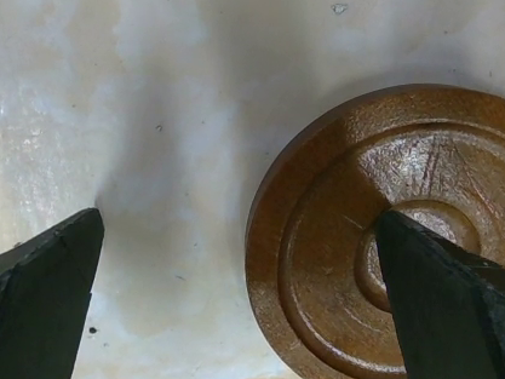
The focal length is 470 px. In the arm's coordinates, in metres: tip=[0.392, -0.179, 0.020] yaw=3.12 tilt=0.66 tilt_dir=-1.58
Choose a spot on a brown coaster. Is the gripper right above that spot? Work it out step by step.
Brown coaster: pixel (327, 235)
Where the gripper would land: (239, 219)
Gap right in the image ≈ 0.027 m
Gap up in the image ≈ -0.002 m
Image right, in the arm's axes = (cos(yaw), sin(yaw)) = (cos(3.12), sin(3.12)) = (-1.000, 0.022)
Image up, in the arm's axes = (-sin(yaw), cos(yaw)) = (-0.022, -1.000)
Move = gap right × image right + gap up × image up = 0.027 × (-1.000, 0.022) + (-0.002) × (-0.022, -1.000) = (-0.027, 0.003) m
Goal = tip + move = (0.392, -0.179) + (-0.027, 0.003) = (0.365, -0.176) m
Distance to move = √((-0.027)² + 0.003²) = 0.027 m
Lined up (within 0.02 m)? 0.027 ≥ 0.02, so no
